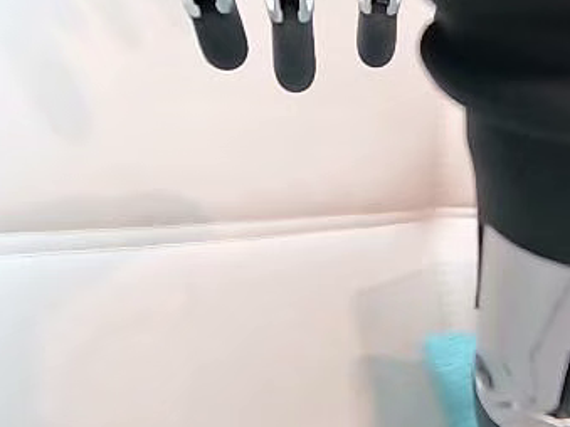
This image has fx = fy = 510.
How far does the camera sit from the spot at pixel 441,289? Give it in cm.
32.6 cm
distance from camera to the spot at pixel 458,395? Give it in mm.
301 mm
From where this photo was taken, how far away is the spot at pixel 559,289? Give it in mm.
59 mm
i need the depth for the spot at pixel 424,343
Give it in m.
0.313 m
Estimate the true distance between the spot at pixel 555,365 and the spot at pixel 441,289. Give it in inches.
10.6 in
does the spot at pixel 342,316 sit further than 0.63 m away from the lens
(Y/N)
N
